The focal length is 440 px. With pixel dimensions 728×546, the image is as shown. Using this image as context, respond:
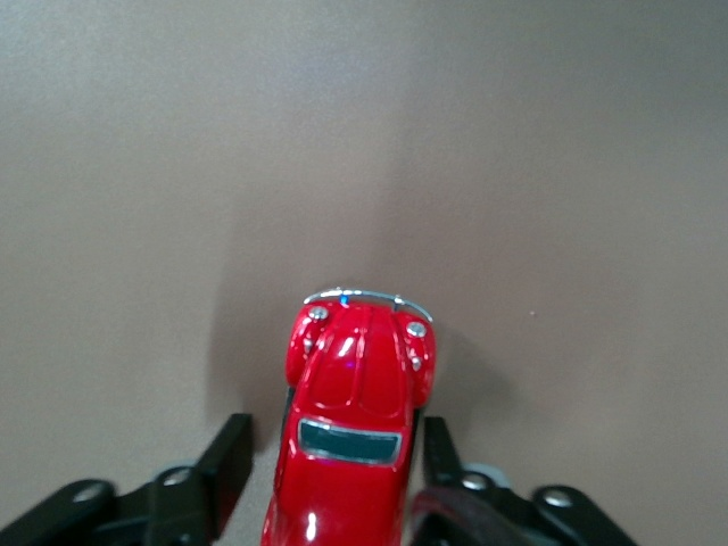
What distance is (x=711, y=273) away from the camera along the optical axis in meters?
0.15

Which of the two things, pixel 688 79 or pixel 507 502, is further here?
pixel 688 79

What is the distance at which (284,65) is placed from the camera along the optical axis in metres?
0.15

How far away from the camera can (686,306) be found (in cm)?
15.6

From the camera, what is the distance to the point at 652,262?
154 mm

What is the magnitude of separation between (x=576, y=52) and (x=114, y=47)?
15.9 cm

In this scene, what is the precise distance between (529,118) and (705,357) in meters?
0.11

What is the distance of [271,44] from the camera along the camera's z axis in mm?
151

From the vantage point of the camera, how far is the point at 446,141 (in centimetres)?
15.1

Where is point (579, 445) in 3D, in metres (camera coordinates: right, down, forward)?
(0.076, 0.061, 0.156)

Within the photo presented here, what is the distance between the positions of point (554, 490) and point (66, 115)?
0.621 ft

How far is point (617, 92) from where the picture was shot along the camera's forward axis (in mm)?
152

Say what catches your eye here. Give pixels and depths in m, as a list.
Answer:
- toy (355,422): 0.122 m

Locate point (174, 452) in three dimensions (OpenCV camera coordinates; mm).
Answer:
(-68, 63, 155)

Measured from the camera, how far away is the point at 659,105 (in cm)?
15.2

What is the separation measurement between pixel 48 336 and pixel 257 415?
79mm

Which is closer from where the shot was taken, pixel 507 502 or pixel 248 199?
pixel 507 502

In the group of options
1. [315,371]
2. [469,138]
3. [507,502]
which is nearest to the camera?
[507,502]
